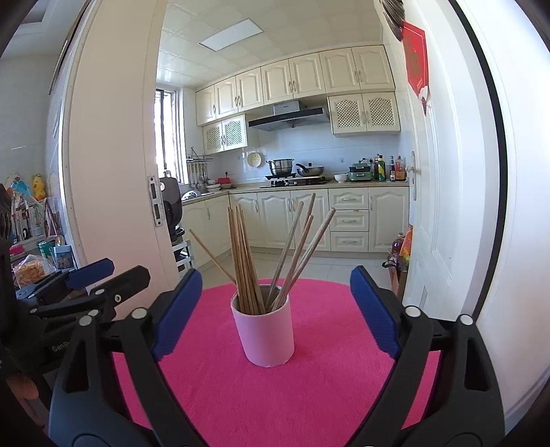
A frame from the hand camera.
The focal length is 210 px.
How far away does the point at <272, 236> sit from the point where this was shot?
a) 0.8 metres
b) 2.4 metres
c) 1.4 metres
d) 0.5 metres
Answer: b
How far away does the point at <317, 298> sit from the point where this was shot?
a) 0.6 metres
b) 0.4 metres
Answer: b
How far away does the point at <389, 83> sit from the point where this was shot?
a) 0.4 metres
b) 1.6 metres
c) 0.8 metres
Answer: b
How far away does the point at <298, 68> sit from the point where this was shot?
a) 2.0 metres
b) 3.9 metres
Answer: a
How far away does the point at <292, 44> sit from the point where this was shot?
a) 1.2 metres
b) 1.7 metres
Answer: b
